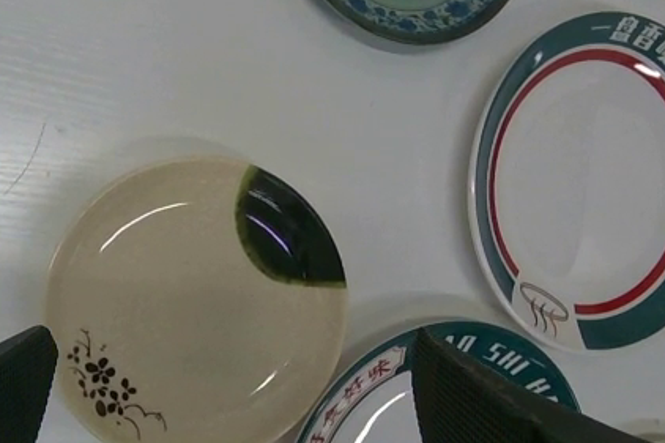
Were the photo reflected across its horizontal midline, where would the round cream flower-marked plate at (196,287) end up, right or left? Left
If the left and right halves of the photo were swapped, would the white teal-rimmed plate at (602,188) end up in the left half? Yes
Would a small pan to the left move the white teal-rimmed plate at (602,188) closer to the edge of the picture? Yes
